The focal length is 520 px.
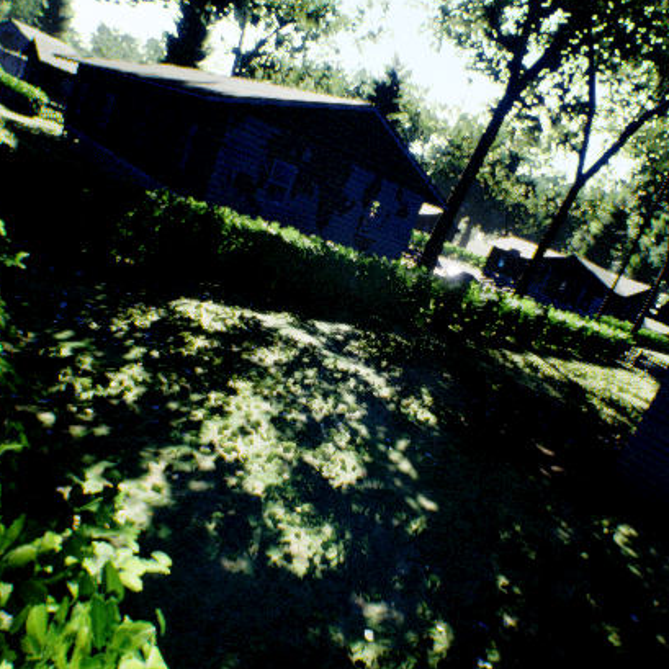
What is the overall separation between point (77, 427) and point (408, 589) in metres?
3.78

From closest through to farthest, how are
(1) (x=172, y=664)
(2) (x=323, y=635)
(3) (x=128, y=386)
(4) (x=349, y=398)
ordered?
(1) (x=172, y=664) < (2) (x=323, y=635) < (3) (x=128, y=386) < (4) (x=349, y=398)

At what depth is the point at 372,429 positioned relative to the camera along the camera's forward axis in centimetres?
848

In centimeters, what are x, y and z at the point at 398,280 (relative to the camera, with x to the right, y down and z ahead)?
(212, -178, 1704)

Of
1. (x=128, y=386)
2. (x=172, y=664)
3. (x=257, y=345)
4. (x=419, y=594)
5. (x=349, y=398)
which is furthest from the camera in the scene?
(x=257, y=345)

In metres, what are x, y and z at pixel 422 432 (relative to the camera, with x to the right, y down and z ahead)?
(1.56, 1.71, 9.15)

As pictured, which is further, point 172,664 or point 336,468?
point 336,468

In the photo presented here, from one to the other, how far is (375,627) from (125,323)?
626cm

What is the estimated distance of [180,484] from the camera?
17.8ft

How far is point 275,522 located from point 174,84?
17014 mm

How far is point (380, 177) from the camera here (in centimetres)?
2164

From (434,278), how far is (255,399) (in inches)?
450

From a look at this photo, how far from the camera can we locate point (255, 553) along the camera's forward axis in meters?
4.88

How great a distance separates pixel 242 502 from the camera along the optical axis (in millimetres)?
5508

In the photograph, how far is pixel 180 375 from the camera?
773 centimetres

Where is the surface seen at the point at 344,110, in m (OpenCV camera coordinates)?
(0.39, -8.36, 19.26)

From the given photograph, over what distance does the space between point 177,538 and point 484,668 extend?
2.90 meters

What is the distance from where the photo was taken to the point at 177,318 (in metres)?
9.94

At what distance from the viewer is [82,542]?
1097 mm

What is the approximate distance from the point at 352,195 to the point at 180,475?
1735cm

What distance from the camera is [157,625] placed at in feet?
12.6

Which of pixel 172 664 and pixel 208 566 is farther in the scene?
pixel 208 566

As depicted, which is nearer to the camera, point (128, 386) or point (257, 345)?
point (128, 386)
